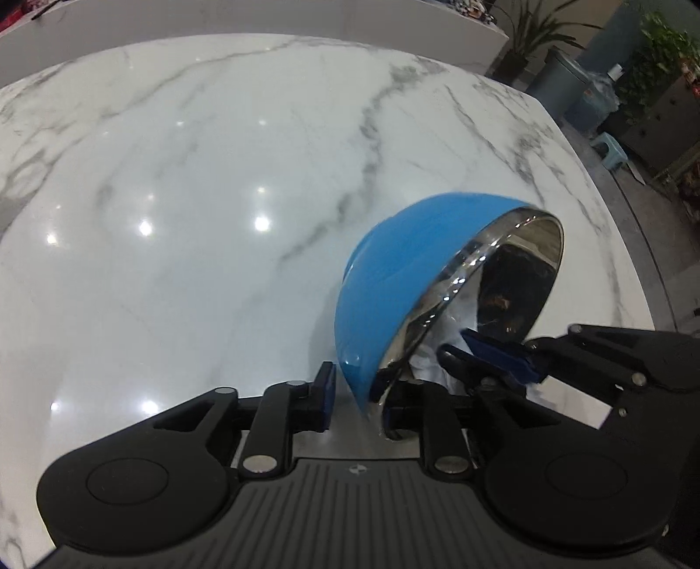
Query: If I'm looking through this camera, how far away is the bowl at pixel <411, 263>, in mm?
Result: 104 millimetres.
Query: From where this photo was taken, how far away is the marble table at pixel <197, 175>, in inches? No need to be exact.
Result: 8 inches.
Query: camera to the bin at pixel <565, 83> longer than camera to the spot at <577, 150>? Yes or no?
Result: No.
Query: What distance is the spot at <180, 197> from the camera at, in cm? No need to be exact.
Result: 20 centimetres.
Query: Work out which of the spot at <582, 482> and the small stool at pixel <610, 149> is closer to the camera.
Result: The spot at <582, 482>.
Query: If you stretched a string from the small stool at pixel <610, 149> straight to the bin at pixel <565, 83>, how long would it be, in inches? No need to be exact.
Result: 24 inches.
